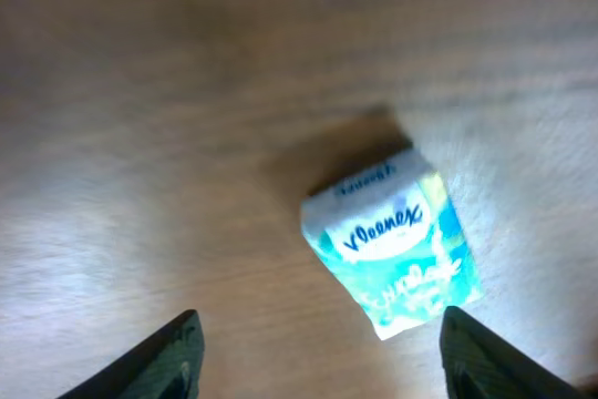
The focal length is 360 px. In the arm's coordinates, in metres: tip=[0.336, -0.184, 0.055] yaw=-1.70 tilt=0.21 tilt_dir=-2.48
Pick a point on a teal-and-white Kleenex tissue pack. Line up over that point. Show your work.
Teal-and-white Kleenex tissue pack: pixel (381, 227)
Going straight down, the gripper lands at: (302, 220)
Offset right in the picture: about 0.026 m
Offset up in the picture: about 0.002 m
Picture right, in the arm's axes = (cos(yaw), sin(yaw)) = (cos(-1.70), sin(-1.70)) = (-0.129, -0.992)
Picture up, in the arm's axes = (-sin(yaw), cos(yaw)) = (0.992, -0.129)
Move = offset right * picture right + offset up * picture up = 0.026 * (-0.129, -0.992) + 0.002 * (0.992, -0.129) = (-0.001, -0.026) m
Target = tip + move = (0.336, -0.184) + (-0.001, -0.026) = (0.335, -0.210) m
Distance to move = sqrt((-0.001)^2 + (-0.026)^2) = 0.026 m
Lined up before moving (within 0.02 m)? 0.026 >= 0.02, so no
